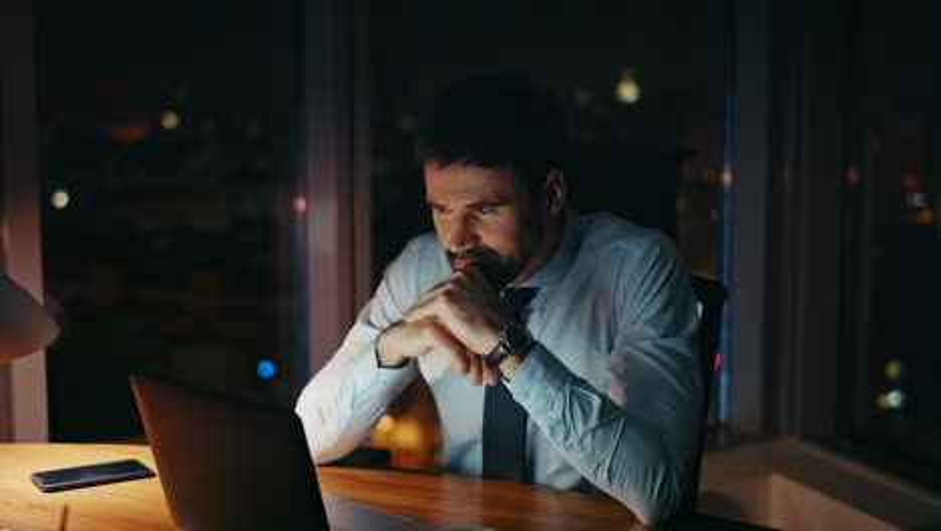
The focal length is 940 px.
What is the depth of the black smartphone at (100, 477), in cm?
164.7
